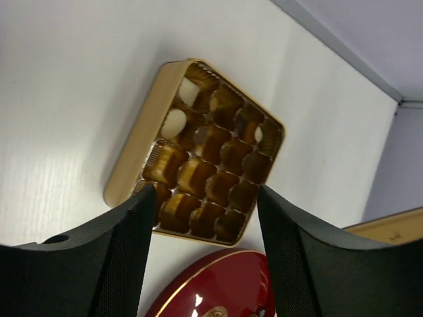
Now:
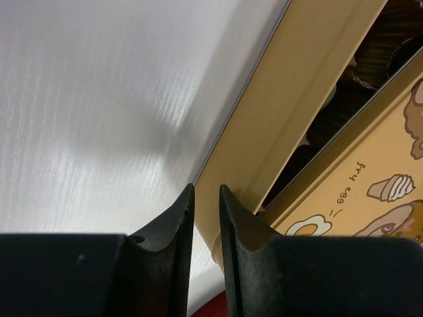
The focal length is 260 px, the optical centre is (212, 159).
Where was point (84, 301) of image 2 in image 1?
on the gripper
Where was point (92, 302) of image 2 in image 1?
on the gripper
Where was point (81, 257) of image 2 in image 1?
on the gripper
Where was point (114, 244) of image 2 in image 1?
on the gripper
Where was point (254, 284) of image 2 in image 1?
on the gripper
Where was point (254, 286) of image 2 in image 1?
on the gripper
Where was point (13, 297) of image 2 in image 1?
on the gripper
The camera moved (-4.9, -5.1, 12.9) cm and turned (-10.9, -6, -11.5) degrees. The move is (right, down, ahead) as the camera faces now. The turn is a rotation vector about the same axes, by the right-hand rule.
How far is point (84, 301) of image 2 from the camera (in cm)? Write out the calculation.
Same point in image 1: it moves with the camera, so can't triangulate
Depth by eye ≈ 2.9 cm
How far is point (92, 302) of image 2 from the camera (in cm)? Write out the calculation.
Same point in image 1: it moves with the camera, so can't triangulate
Depth by eye ≈ 2.9 cm
